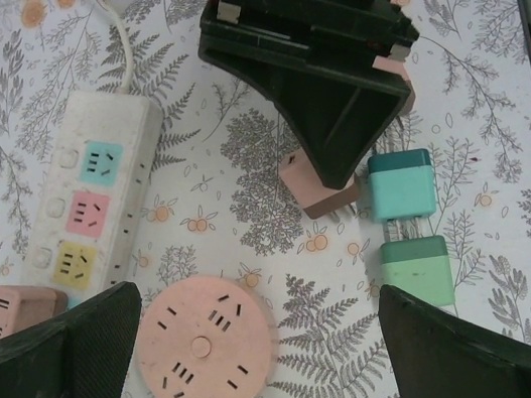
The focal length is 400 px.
Which way must you shift to be aligned with the round socket at <206, 348>: left or right?
Hmm, left.
From the camera, how far is the brownish plug at <16, 312> (mm)?
It's about 262 mm away.
Would lining up on the brownish plug at <16, 312> mean heading right? Return a boolean.
False
How far away from the viewer does the white power strip at <92, 207> sit (mm)?
312 mm.
How far does the white power strip at <92, 207> sit to either side of the jaws (mm)?
My estimate is 132 mm to the left.
How far ahead of the fingertips is the round socket at <206, 348>, measured along the gripper's pointing direction (mm)?
Approximately 39 mm.
